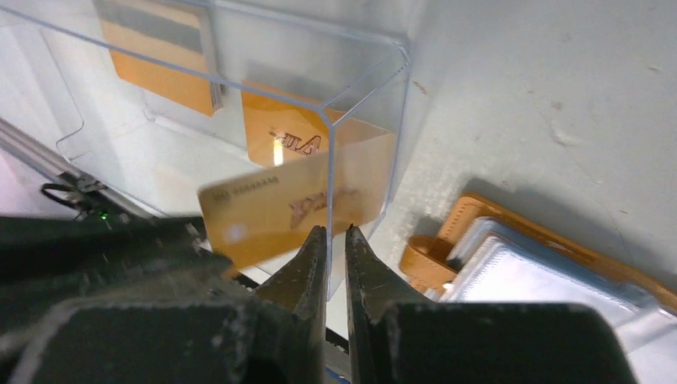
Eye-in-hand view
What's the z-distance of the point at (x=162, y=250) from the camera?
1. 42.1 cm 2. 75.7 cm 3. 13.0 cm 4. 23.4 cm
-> 3. 13.0 cm
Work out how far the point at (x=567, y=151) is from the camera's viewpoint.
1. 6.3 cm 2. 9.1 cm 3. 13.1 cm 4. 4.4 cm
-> 3. 13.1 cm
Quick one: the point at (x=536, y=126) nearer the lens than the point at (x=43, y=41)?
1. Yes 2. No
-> 1. Yes
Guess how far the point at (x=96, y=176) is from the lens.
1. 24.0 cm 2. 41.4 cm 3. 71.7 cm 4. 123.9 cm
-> 2. 41.4 cm
